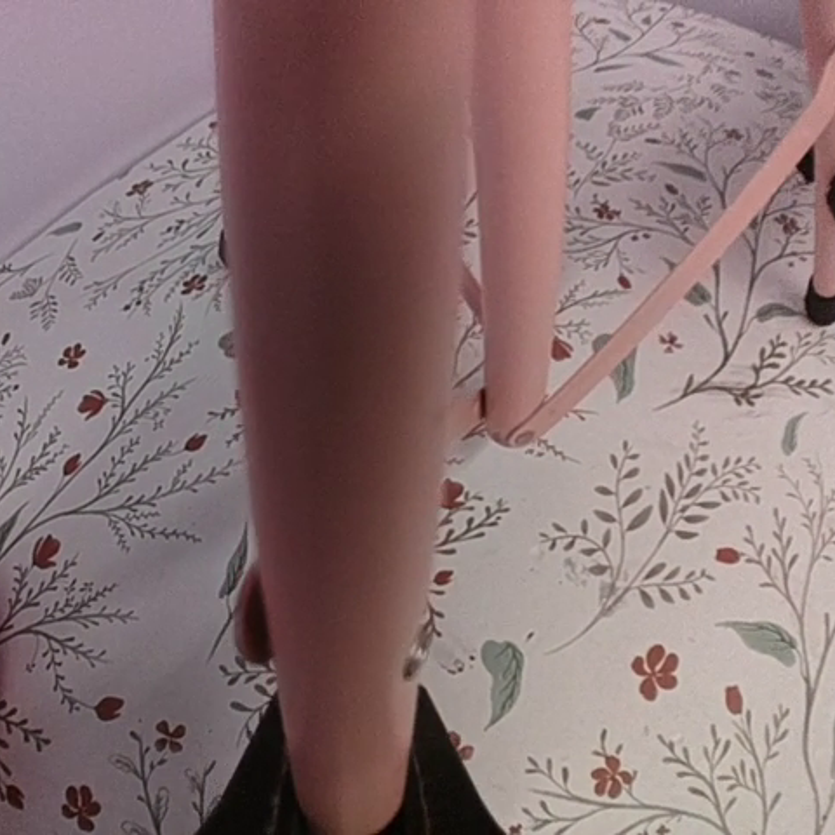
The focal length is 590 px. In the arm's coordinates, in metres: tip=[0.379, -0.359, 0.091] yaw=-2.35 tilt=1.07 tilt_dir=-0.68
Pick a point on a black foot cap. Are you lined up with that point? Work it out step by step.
Black foot cap: pixel (823, 312)
Spot straight below the gripper: (400, 737)
Gap right in the image: about 0.192 m
Gap up in the image: about 0.135 m
Image right, in the arm's axes = (cos(yaw), sin(yaw)) = (cos(-2.35), sin(-2.35)) = (-0.703, -0.711)
Image up, in the arm's axes = (-sin(yaw), cos(yaw)) = (0.711, -0.703)
Move = gap right * image right + gap up * image up = 0.192 * (-0.703, -0.711) + 0.135 * (0.711, -0.703) = (-0.039, -0.231) m
Target = tip + move = (0.379, -0.359) + (-0.039, -0.231) = (0.340, -0.590) m
Distance to move = sqrt((-0.039)^2 + (-0.231)^2) = 0.234 m
Lined up (within 0.02 m)? 0.234 >= 0.02, so no
